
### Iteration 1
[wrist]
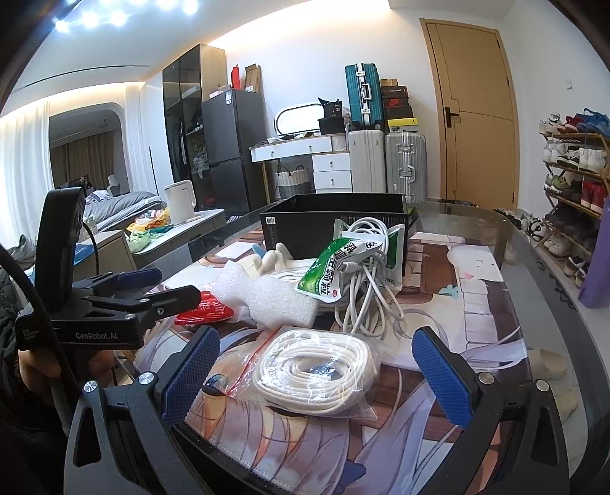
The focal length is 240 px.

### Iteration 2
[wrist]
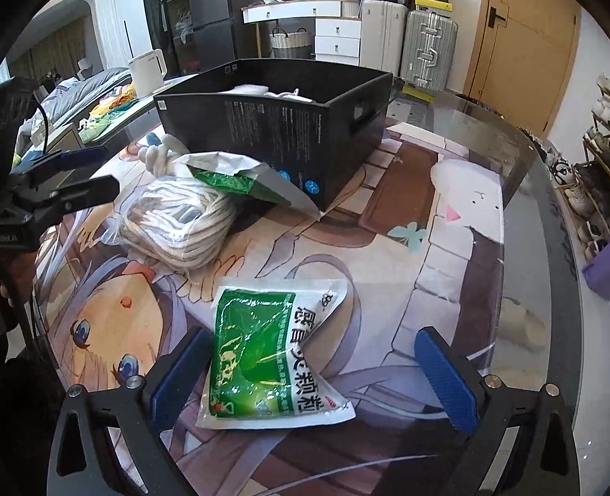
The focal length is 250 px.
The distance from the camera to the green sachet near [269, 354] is 97 mm.
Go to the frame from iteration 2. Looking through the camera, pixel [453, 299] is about 122 mm away.
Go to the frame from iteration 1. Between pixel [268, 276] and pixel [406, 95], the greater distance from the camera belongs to pixel [406, 95].
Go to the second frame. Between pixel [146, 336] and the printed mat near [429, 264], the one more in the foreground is pixel [146, 336].
